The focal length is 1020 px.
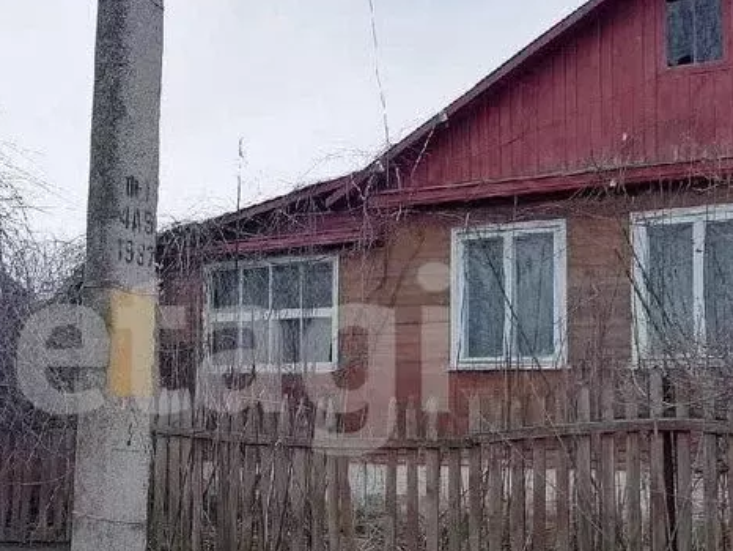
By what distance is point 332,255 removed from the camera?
1306cm

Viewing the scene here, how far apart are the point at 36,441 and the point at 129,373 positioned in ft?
15.1

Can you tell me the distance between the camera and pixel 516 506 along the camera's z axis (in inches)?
260

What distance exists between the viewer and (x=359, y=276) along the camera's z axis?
506 inches

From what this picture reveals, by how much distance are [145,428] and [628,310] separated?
8.76 meters

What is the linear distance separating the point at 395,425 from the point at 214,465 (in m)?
1.42

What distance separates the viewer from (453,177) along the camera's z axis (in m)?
12.7

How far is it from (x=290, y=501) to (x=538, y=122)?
22.3 feet

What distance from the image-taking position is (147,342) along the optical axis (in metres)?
3.56

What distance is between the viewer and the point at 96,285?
351cm

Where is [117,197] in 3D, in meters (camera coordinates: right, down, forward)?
(-0.88, -0.28, 3.57)

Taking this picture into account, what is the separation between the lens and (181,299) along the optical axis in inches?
518

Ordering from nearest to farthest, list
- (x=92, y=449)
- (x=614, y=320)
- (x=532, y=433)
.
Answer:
(x=92, y=449) → (x=532, y=433) → (x=614, y=320)

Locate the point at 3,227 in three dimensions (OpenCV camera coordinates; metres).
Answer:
(-3.10, -0.42, 8.51)

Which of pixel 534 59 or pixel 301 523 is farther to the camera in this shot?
pixel 534 59

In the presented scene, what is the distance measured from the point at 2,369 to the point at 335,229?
599 cm

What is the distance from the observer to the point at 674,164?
1168 cm

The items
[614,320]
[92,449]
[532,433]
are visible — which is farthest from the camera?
[614,320]

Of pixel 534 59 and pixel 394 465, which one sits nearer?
pixel 394 465

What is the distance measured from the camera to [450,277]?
12.5m

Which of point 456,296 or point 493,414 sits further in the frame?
point 456,296

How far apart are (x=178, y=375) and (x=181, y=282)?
1.23 m

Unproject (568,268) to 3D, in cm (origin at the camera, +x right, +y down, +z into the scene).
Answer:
(224, -6, 1193)
